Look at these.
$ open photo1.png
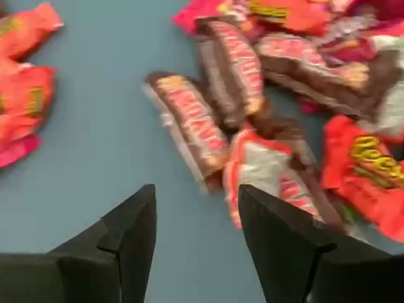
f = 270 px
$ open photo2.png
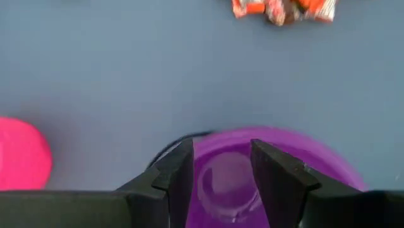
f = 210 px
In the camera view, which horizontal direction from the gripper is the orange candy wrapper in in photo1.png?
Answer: left
